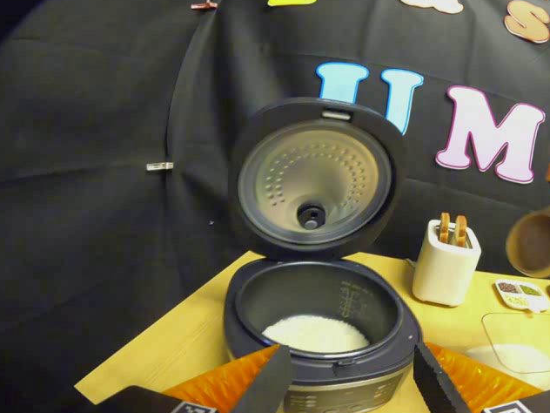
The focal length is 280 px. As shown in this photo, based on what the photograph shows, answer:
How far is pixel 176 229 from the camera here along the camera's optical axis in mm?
971

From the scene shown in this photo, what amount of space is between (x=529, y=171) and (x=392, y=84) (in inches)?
21.46

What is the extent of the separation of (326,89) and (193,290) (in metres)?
0.929

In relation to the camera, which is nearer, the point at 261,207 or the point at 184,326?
the point at 261,207

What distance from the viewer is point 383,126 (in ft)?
0.971

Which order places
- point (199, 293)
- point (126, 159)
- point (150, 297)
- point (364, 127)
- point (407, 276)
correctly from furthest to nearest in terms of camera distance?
point (150, 297) > point (126, 159) > point (407, 276) > point (199, 293) > point (364, 127)

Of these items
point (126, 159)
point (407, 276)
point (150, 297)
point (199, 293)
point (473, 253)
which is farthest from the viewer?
point (150, 297)

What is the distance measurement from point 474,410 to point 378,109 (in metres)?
0.841

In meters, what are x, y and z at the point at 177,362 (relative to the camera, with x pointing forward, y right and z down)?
(0.361, -0.177, 0.267)

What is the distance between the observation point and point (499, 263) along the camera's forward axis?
0.662 m

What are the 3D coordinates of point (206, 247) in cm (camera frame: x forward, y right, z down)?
(98.9, -25.4, 16.0)

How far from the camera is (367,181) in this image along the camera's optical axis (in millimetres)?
362

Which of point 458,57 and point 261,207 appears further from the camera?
point 458,57

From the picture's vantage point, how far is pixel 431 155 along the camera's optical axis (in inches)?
28.13

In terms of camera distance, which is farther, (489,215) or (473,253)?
(489,215)

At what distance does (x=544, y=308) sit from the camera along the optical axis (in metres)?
0.401

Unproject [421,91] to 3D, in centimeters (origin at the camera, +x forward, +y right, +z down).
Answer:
(69.2, 41.2, -40.8)

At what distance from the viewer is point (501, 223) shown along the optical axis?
651mm

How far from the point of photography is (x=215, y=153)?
0.922 meters

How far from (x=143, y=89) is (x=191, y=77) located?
0.657 feet

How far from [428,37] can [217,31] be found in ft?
2.418

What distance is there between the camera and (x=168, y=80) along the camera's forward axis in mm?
832

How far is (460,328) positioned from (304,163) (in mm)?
480
